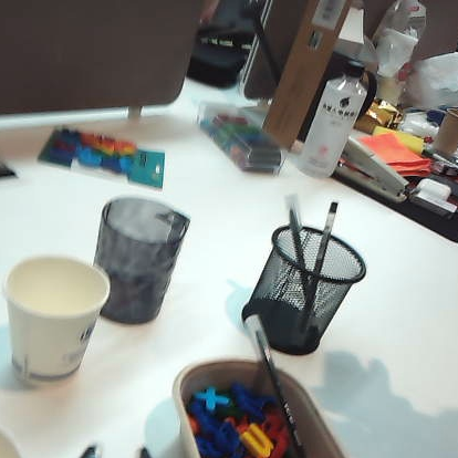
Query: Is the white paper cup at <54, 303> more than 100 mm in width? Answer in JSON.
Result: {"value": false}
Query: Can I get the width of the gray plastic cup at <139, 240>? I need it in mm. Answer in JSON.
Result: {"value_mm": 68}
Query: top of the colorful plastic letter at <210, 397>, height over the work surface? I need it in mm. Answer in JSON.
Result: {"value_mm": 34}
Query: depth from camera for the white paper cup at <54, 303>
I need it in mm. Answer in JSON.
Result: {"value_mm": 399}
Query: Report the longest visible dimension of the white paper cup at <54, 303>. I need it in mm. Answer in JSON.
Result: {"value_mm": 91}
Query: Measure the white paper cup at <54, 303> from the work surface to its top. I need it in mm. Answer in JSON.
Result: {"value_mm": 86}
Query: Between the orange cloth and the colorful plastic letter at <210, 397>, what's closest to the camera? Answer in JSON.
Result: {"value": "colorful plastic letter"}
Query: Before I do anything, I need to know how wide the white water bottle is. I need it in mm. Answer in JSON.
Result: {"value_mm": 66}
